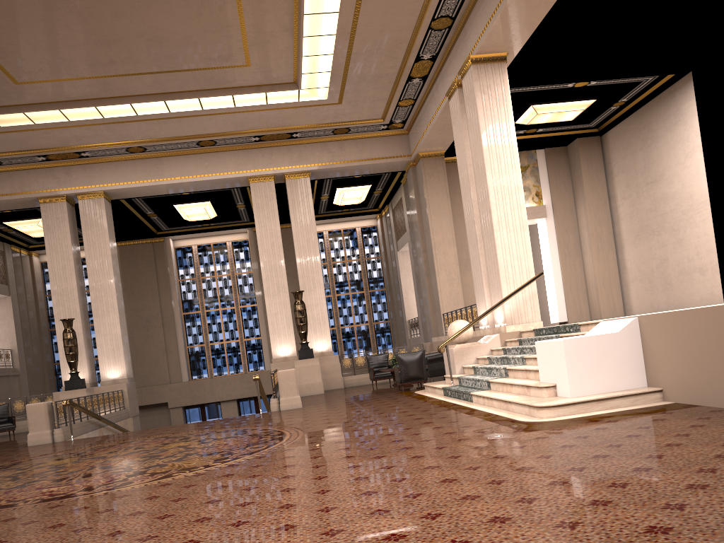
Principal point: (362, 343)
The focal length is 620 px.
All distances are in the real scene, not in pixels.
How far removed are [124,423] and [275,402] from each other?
19.7 feet

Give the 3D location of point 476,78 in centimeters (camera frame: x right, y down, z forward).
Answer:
(222, -512, 1204)

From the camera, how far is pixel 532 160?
62.1 ft

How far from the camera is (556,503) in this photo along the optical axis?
3465 millimetres

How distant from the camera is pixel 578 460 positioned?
4.47 m

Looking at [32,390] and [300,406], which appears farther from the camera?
[32,390]

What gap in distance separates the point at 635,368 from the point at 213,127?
13.1 metres

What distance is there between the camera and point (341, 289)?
25.5 m

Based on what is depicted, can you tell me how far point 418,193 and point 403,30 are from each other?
20.3 ft

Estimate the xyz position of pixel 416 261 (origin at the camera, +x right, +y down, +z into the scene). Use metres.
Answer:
(1.75, -2.64, 20.10)

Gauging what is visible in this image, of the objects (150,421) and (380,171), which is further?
(150,421)

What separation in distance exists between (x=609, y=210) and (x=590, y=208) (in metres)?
0.61

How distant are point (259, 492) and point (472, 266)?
9.78m

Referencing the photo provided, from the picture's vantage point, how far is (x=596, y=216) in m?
18.3

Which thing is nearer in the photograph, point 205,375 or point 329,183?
point 329,183

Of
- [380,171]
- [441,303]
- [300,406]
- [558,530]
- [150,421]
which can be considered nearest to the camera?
[558,530]

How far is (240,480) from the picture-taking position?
546 centimetres

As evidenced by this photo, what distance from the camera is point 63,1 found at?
10.4 m

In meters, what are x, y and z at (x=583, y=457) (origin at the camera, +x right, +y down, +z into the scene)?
(1.62, 0.84, 4.54)

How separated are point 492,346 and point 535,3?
5.93 metres

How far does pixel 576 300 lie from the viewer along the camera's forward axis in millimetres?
18899

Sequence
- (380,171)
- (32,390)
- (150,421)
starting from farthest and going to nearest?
(150,421), (32,390), (380,171)

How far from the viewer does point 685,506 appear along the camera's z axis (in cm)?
312
